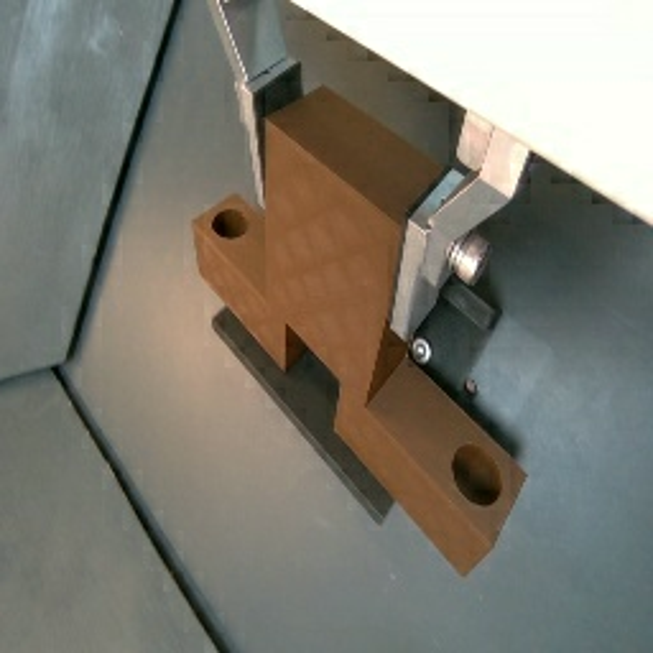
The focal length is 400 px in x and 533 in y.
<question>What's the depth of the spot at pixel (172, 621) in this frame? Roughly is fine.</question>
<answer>Close to 269 millimetres.</answer>
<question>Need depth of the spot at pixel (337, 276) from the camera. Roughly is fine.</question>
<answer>Roughly 142 millimetres from the viewpoint.</answer>
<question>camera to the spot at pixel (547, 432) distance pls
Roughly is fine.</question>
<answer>Close to 179 millimetres.</answer>
